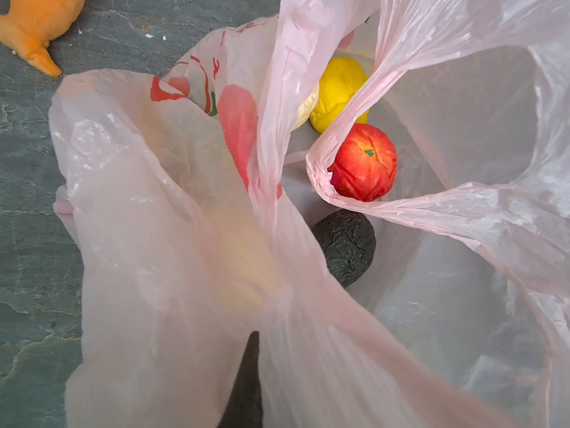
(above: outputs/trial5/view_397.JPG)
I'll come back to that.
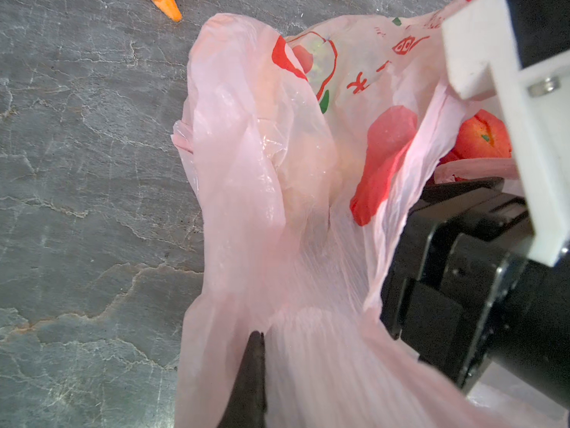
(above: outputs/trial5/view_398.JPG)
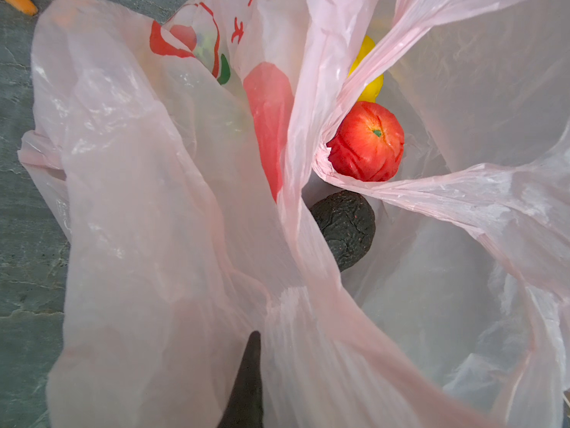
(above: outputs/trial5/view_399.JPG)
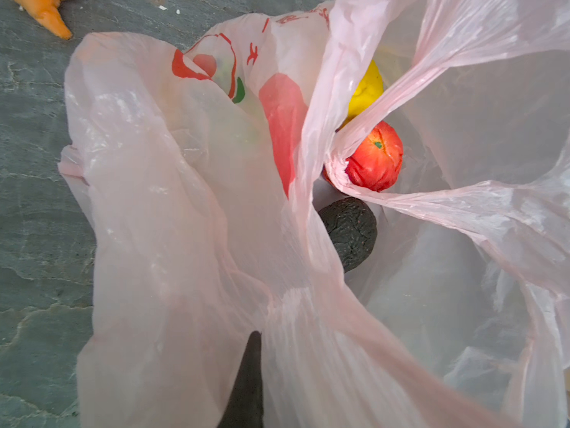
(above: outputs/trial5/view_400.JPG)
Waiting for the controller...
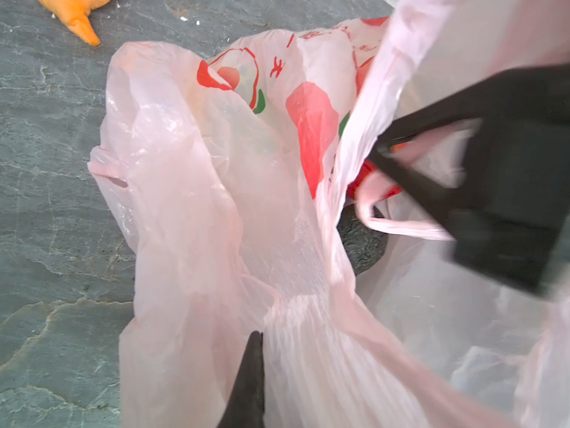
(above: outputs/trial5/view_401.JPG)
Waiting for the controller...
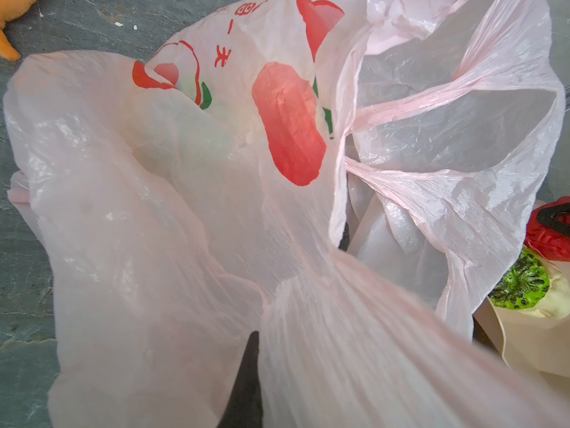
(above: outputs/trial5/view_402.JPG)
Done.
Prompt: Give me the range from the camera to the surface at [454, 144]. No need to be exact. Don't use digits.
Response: Twenty centimetres

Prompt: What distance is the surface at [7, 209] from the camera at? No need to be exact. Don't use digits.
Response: Sixteen centimetres

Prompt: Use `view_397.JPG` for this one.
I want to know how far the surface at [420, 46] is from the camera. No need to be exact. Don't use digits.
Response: Ten centimetres

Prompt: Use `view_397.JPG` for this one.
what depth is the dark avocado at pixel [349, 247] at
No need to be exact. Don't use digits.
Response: Twenty-one centimetres

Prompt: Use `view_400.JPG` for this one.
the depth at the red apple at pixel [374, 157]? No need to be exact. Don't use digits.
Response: Twenty-two centimetres

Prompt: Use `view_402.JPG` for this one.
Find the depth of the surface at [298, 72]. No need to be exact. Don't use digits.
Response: Twelve centimetres

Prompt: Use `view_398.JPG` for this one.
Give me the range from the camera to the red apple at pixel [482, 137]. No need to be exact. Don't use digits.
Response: Twenty-two centimetres

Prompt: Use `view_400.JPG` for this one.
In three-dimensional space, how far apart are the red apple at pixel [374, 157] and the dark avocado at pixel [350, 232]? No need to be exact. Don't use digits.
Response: Six centimetres

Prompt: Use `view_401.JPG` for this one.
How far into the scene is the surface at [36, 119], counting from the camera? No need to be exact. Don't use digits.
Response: Seventeen centimetres

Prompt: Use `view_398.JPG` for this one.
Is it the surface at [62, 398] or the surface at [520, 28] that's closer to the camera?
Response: The surface at [520, 28]

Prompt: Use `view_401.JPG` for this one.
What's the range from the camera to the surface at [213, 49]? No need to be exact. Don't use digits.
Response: Twenty-six centimetres

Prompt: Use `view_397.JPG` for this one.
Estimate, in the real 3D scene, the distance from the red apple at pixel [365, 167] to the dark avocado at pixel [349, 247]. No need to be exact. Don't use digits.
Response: Six centimetres

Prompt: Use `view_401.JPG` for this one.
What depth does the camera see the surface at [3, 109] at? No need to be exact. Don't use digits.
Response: Sixteen centimetres

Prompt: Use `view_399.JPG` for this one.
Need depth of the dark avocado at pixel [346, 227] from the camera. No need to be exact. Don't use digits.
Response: Twenty centimetres

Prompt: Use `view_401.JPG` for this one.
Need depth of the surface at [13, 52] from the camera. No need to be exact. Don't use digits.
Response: Seventeen centimetres

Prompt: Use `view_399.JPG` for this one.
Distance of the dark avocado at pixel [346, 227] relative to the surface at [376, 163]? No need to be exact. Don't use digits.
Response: Five centimetres

